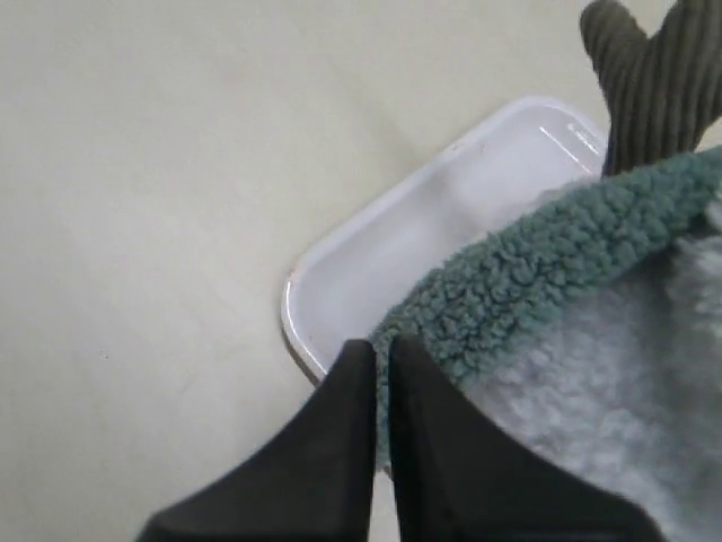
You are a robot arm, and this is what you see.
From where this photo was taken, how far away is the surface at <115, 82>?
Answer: 26.5 cm.
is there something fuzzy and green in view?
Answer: yes, there's a fuzzy green strip in view.
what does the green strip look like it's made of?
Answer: fuzzy, fleece-like fabric
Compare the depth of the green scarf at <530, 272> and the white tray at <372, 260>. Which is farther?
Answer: The white tray.
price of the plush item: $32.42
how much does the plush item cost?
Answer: the plush item costs $32.42.
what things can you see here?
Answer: a white tray on a pale surface, a fluffy white plush thing with a fuzzy green band and a ribbed dark brownish-gray piece, and dark gripper fingers.
